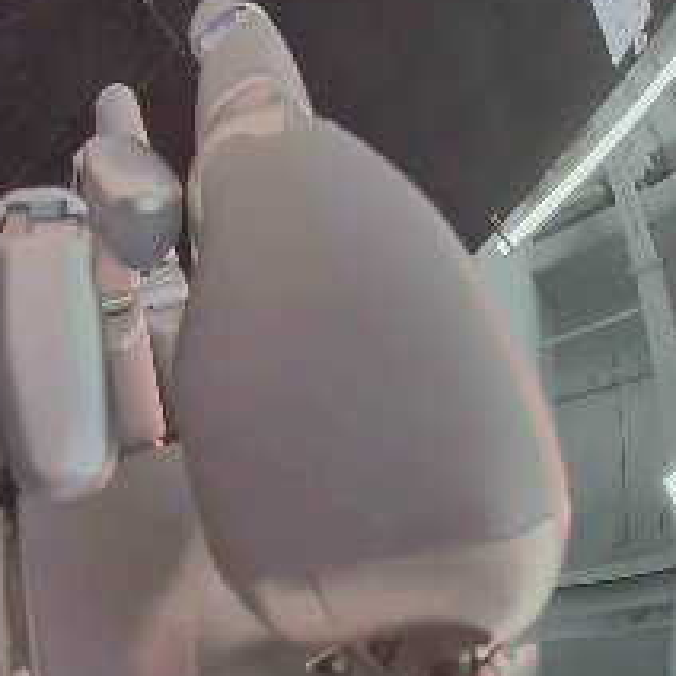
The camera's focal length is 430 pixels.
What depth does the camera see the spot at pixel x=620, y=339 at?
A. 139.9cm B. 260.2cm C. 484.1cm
B.

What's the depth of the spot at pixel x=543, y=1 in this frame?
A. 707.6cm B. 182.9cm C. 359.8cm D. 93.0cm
D.

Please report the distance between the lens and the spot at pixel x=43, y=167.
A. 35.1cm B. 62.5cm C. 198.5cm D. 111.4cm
B.

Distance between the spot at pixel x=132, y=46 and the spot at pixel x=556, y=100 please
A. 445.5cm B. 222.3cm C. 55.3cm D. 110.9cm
D.

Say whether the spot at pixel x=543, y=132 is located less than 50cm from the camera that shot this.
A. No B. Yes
A.

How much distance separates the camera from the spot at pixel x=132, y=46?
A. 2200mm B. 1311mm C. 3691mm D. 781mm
D.

